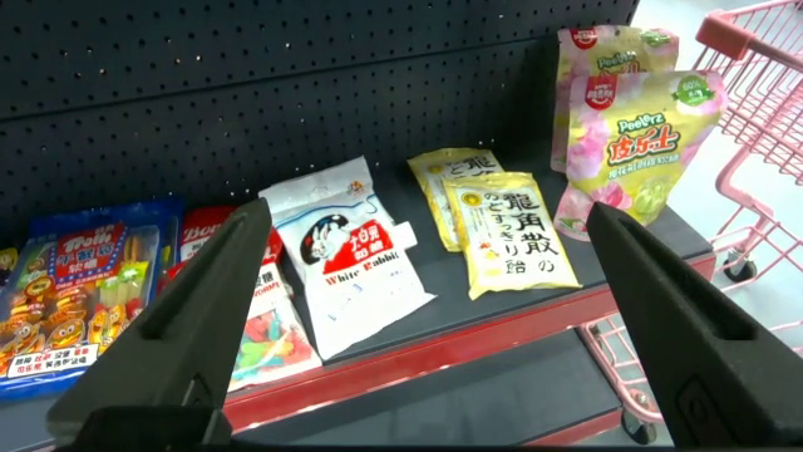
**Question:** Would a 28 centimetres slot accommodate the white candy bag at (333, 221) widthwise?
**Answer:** yep

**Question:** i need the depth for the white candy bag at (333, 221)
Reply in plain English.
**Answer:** The camera is 48.5 centimetres from the white candy bag at (333, 221).

